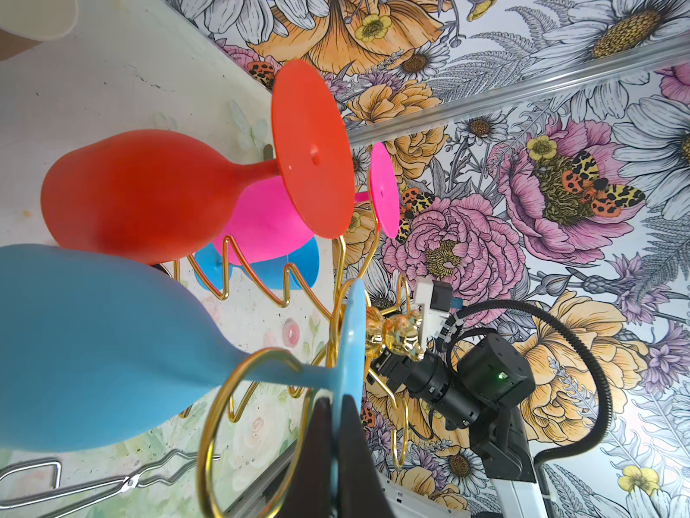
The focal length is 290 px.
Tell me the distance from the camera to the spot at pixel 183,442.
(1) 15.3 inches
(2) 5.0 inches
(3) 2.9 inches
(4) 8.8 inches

1

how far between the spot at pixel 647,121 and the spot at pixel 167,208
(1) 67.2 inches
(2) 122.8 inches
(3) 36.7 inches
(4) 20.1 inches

3

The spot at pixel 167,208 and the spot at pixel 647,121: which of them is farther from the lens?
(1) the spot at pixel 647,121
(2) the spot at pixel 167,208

1

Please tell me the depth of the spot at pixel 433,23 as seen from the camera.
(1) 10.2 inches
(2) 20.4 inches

2

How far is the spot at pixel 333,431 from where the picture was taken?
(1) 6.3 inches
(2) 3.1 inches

2

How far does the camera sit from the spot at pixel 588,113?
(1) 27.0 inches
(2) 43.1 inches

1

